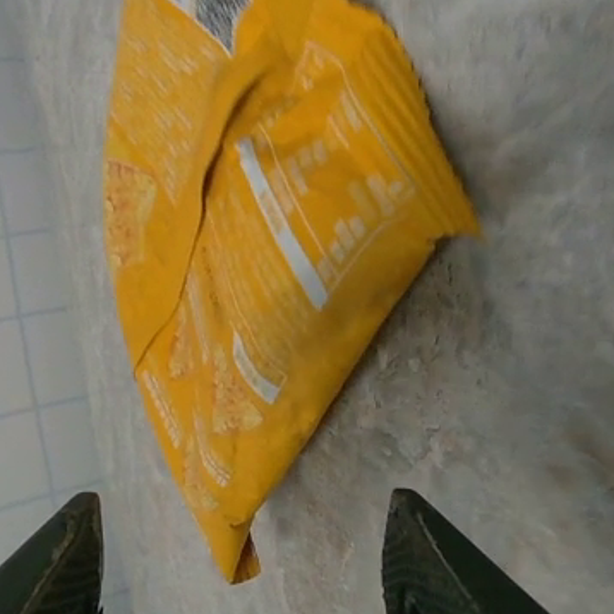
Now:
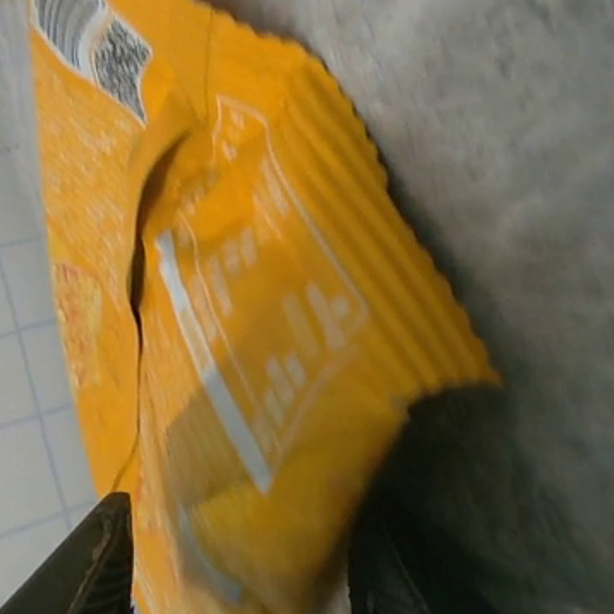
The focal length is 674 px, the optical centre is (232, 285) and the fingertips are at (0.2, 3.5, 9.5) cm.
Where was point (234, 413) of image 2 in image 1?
[302, 259]
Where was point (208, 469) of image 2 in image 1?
[271, 301]
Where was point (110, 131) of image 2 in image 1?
[194, 56]
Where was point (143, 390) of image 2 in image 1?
[196, 261]
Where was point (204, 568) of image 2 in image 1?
[251, 378]
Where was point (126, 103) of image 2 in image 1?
[217, 36]
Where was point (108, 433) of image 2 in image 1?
[147, 302]
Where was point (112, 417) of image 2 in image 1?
[153, 290]
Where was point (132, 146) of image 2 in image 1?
[217, 70]
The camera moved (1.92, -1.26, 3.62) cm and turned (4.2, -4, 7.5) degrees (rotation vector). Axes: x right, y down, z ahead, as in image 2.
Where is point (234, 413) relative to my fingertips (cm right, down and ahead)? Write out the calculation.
Match in image 1: (302, 259)
Lens distortion: small
Corrected for the turn = (302, 259) rotated by (-4.2, 4, -7.5) degrees = (349, 296)
Disparity in y = 296 - 413 = -117 px
Pixels from centre = 296 - 285 = 11 px
Depth = (focal length · move down - pixels from centre · move ahead) / disparity = (674 · (-1.26) - 11 · 3.62) / (-117) = (-849.24 - 39.82) / (-117) = -889.06 / (-117) = 7.6 cm
Right of the camera = (x - centre x) · depth / focal length = (234 - 232) · 7.6 / 674 = 0.0 cm
Down from the camera = (y - centre y) · depth / focal length = (413 - 285) · 7.6 / 674 = 1.4 cm
Offset = (right, down, depth) - fingertips = (0.0, 1.4, 7.6) - (0.2, 3.5, 9.5) = (-0.2, -2.1, -1.9) cm
Would the fingertips close on that exact spot? no
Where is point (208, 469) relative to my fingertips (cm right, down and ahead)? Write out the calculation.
Match in image 1: (271, 301)
Lens distortion: small
Corrected for the turn = (271, 301) rotated by (-4.2, 4, -7.5) degrees = (324, 342)
Disparity in y = 342 - 469 = -127 px
Pixels from centre = 342 - 285 = 57 px
Depth = (focal length · move down - pixels from centre · move ahead) / disparity = (674 · (-1.26) - 57 · 3.62) / (-127) = (-849.24 - 206.34) / (-127) = -1055.58 / (-127) = 8.3 cm
Right of the camera = (x - centre x) · depth / focal length = (208 - 232) · 8.3 / 674 = -0.3 cm
Down from the camera = (y - centre y) · depth / focal length = (469 - 285) · 8.3 / 674 = 2.3 cm
Offset = (right, down, depth) - fingertips = (-0.3, 2.3, 8.3) - (0.2, 3.5, 9.5) = (-0.5, -1.2, -1.2) cm
Would the fingertips close on that exact spot? maybe
